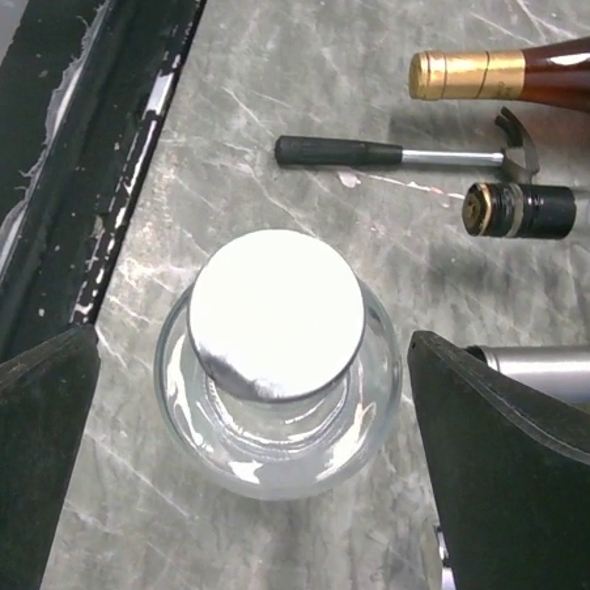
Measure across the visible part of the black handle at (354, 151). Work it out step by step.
Real span ~ 8.1 cm
Endpoints: (275, 150), (402, 153)
Span in pixels = sqrt((402 - 275)**2 + (153 - 150)**2) = 127 px
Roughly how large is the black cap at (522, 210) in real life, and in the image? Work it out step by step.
Real span ~ 5.5 cm
Endpoints: (463, 208), (574, 213)
Span in pixels = sqrt((574 - 463)**2 + (213 - 208)**2) = 111 px
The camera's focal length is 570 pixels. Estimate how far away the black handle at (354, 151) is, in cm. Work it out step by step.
Distance from the camera = focal length * real span / span in pixels = 570 * 8.1 / 127 = 36.4 cm
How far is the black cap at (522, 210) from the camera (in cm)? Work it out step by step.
Distance from the camera = focal length * real span / span in pixels = 570 * 5.5 / 111 = 28.2 cm
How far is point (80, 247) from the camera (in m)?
0.359
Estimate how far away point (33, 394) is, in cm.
11.1
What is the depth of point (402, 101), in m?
0.386
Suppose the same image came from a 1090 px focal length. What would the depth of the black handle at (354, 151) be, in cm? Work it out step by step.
Distance from the camera = focal length * real span / span in pixels = 1090 * 8.1 / 127 = 69.5 cm
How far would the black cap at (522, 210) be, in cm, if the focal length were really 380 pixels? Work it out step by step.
Distance from the camera = focal length * real span / span in pixels = 380 * 5.5 / 111 = 18.8 cm
